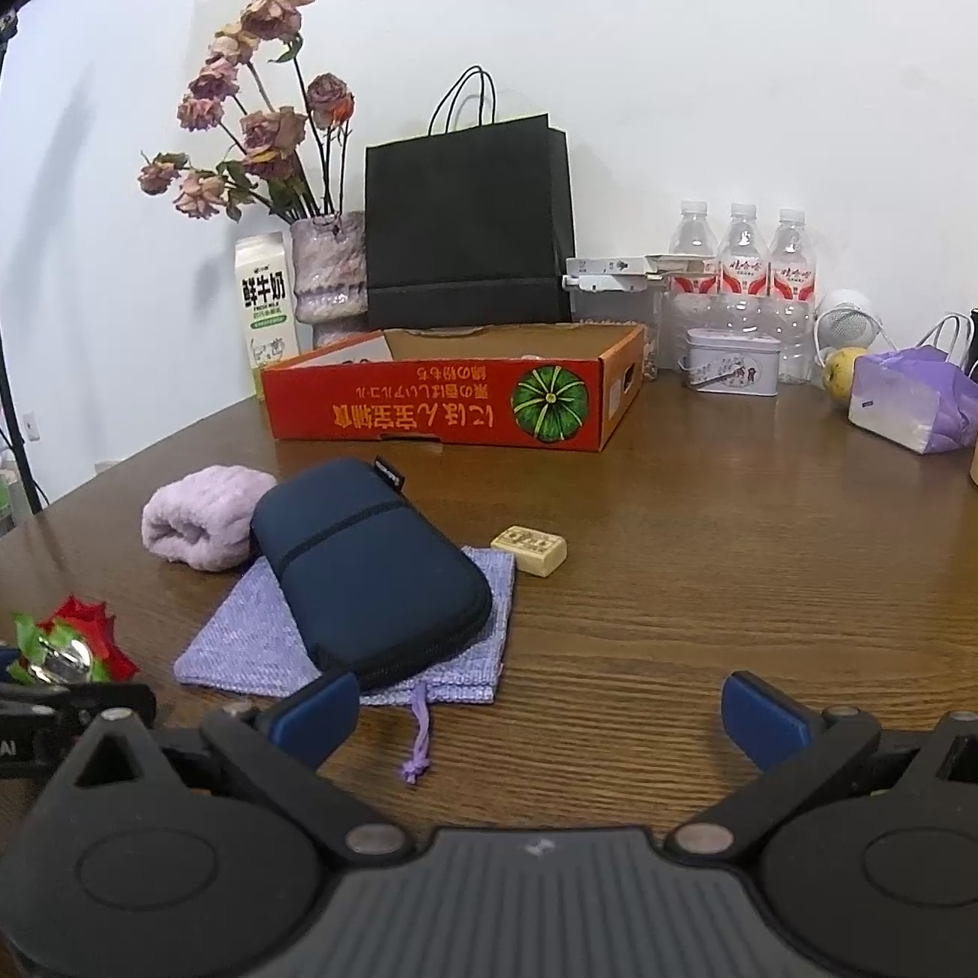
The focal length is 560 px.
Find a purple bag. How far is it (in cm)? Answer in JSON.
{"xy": [910, 399], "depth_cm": 39.7}
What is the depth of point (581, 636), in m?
0.222
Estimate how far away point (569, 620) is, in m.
0.232
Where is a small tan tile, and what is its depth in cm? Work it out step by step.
Location: (530, 550)
Edges: (490, 542), (565, 560)
Apparent size = sqrt((565 - 490)**2 + (560 - 542)**2) = 77 px
True size ~ 3.7 cm
Distance = focal length * true size / apparent size = 560 * 3.7 / 77 = 26.9 cm
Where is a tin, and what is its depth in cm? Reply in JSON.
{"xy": [733, 362], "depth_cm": 55.3}
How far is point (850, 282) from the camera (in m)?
0.581
